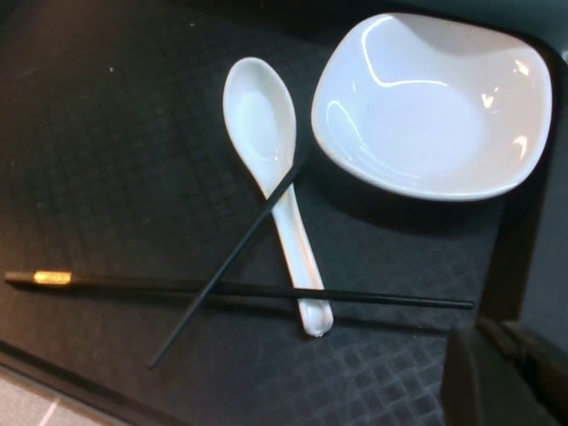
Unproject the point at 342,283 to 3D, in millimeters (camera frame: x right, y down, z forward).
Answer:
(32, 38, 292)

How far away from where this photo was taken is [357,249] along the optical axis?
30.1 cm

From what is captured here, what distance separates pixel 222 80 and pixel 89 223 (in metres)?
0.13

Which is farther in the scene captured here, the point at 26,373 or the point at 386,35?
the point at 386,35

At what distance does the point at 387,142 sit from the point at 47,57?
244mm

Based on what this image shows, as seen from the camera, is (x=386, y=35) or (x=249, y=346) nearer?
(x=249, y=346)

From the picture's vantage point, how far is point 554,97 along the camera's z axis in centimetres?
31.6

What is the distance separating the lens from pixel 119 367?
0.907 feet

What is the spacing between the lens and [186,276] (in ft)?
0.98

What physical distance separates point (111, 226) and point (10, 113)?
4.62 inches

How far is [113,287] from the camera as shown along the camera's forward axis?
0.974ft

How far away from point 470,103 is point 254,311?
0.19m

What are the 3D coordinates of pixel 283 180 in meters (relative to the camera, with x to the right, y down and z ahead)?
(-0.001, -0.019, 0.312)

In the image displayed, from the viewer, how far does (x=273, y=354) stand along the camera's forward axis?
27.6 cm

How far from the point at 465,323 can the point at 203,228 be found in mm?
154

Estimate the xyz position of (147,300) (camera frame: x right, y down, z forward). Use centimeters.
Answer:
(-7.4, 4.8, 29.3)

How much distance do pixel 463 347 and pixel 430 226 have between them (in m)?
0.21

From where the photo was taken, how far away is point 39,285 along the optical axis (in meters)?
0.30

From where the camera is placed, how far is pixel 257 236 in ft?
1.01

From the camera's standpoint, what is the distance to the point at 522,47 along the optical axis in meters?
0.33
